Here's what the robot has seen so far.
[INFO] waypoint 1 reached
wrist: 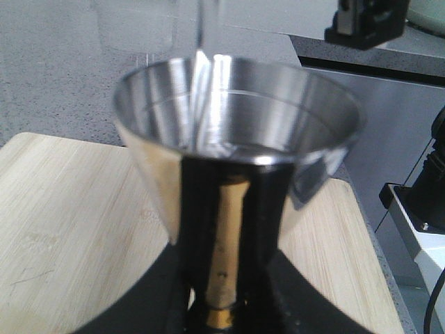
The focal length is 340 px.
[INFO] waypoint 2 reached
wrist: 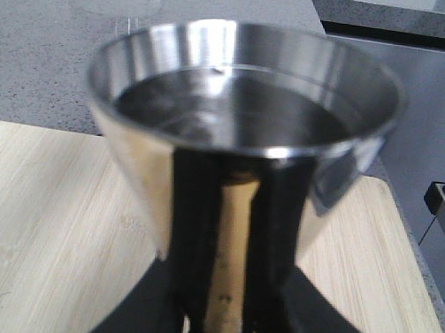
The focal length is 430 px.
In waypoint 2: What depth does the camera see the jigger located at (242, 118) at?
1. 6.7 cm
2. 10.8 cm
2
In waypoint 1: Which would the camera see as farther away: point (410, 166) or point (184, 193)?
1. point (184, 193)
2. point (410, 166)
2
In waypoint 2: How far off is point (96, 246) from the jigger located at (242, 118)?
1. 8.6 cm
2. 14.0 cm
2
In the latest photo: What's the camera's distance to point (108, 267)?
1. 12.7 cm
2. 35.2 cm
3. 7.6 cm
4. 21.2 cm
4
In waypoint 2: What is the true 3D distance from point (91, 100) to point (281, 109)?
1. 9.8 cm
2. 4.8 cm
2
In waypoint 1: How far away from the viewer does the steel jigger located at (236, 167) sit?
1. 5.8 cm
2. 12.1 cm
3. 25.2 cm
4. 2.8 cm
1
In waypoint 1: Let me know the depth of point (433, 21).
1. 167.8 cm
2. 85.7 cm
2
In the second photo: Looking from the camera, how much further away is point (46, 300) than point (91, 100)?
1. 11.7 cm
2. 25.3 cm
1
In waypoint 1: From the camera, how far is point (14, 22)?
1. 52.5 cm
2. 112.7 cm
1
